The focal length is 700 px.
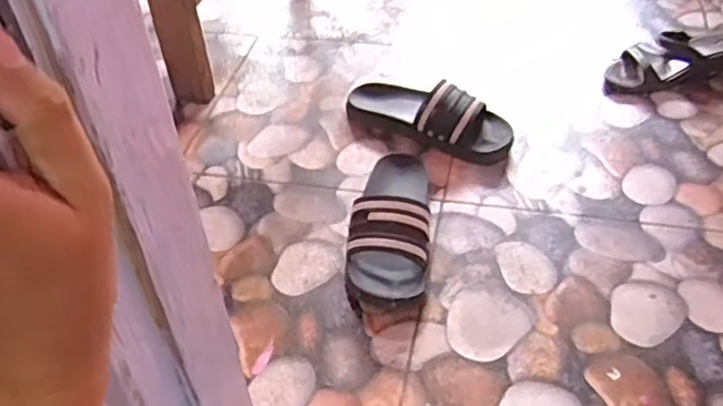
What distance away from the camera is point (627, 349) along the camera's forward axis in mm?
752

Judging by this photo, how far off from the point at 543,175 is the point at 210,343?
2.135ft

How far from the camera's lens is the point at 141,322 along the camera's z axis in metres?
0.359

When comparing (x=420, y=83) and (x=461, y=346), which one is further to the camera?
(x=420, y=83)

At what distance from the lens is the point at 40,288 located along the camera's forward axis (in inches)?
9.34

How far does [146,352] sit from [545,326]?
1.724 feet

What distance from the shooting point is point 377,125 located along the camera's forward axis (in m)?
1.057

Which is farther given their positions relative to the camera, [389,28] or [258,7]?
[258,7]

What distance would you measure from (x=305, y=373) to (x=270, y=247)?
193 millimetres

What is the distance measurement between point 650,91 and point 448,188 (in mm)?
405

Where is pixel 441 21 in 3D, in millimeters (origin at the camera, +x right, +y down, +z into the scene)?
(150, -338, 1304)

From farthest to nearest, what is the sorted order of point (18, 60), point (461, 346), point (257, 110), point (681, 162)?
point (257, 110)
point (681, 162)
point (461, 346)
point (18, 60)

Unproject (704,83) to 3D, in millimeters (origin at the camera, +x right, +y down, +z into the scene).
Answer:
(537, -187, 1096)

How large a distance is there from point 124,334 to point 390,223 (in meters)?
0.504

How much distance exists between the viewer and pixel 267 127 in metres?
1.077

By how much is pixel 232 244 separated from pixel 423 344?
0.940ft

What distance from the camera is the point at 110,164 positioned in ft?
0.988

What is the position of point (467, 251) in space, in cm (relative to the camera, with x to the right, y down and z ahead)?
(13.1, 6.0, 86.8)

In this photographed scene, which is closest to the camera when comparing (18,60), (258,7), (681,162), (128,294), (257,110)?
(18,60)

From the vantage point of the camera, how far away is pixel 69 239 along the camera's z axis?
0.241 m

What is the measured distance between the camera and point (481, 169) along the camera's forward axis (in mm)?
981

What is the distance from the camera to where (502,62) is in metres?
1.172

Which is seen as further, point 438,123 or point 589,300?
point 438,123
